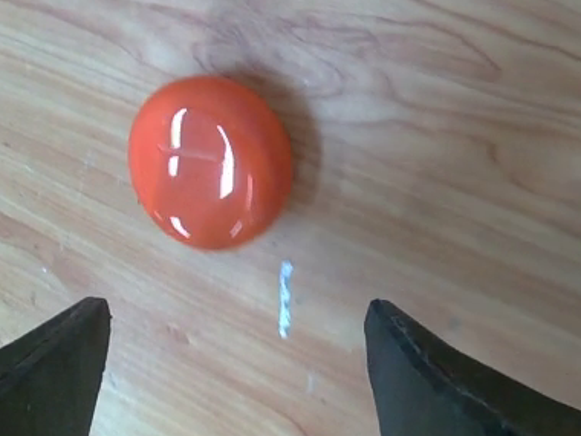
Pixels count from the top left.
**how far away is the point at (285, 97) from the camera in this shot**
16.4 cm.

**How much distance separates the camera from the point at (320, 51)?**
Close to 15.6 cm.

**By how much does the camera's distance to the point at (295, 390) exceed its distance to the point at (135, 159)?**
By about 2.7 cm.

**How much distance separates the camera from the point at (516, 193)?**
About 14.6 cm from the camera.

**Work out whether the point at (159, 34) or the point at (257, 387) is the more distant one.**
The point at (257, 387), by depth.

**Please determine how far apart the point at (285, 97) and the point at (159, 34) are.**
They're about 4.3 cm apart.

